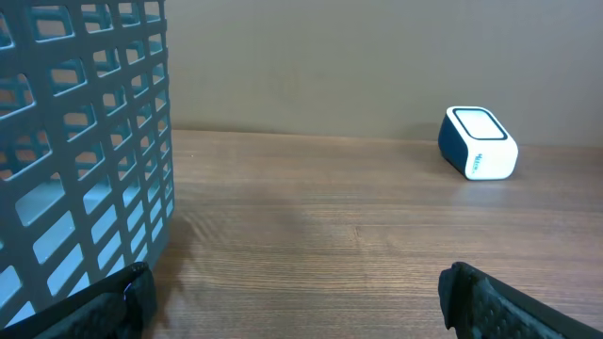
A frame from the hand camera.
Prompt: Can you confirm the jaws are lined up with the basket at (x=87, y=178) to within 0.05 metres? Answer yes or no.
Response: no

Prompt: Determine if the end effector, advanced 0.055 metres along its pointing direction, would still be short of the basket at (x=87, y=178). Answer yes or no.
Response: yes

